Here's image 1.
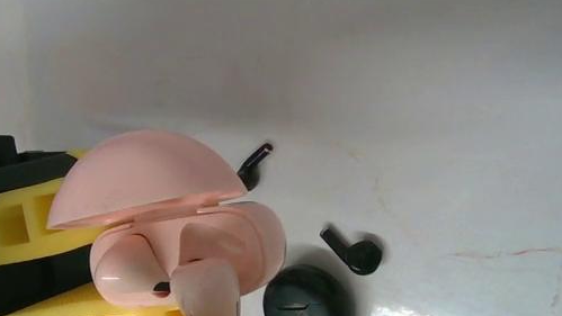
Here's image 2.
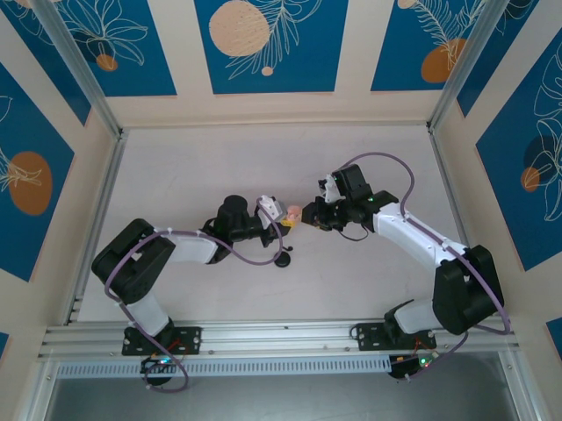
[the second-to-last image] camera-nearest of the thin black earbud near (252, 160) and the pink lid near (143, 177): the pink lid
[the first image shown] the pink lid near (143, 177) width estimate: 1.8 centimetres
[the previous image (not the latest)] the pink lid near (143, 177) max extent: 3.7 centimetres
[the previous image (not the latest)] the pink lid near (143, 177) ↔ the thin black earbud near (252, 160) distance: 15.9 centimetres
